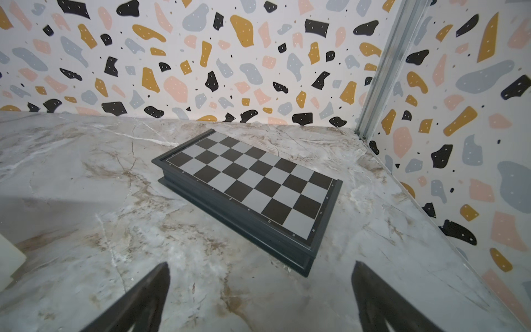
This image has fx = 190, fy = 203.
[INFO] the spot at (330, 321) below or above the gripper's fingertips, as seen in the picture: below
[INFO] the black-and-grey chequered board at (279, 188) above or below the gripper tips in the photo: above
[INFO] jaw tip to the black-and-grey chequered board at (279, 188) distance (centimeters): 15.3
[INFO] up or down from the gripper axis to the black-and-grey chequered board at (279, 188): down
